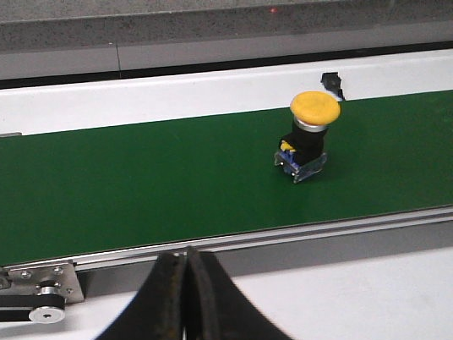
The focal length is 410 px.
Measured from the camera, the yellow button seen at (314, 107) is 0.33 m away.
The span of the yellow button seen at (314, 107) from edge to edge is 0.04 m.
